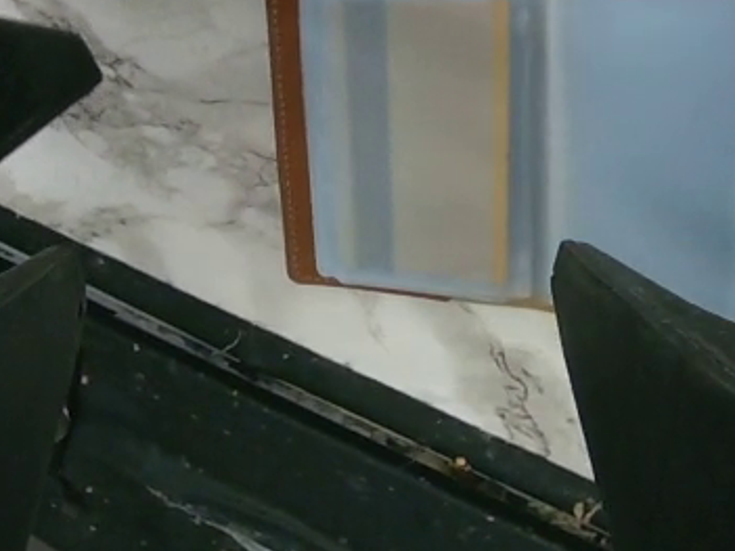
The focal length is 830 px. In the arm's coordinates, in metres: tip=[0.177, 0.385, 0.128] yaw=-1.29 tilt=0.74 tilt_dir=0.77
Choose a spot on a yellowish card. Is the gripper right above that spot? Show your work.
Yellowish card: at (444, 137)
Where the gripper would land: (464, 151)
Error right in the image: about -0.006 m
Error up in the image: about 0.004 m
Image right, in the arm's axes = (cos(yaw), sin(yaw)) = (cos(-1.29), sin(-1.29)) = (0.277, -0.961)
Image up, in the arm's axes = (-sin(yaw), cos(yaw)) = (0.961, 0.277)
Move = error right * image right + error up * image up = -0.006 * (0.277, -0.961) + 0.004 * (0.961, 0.277) = (0.002, 0.007) m
Target = tip + move = (0.177, 0.385) + (0.002, 0.007) = (0.179, 0.392) m
Distance to move = sqrt(0.002^2 + 0.007^2) = 0.007 m
Lined up (within 0.02 m)? 0.007 < 0.02, so yes
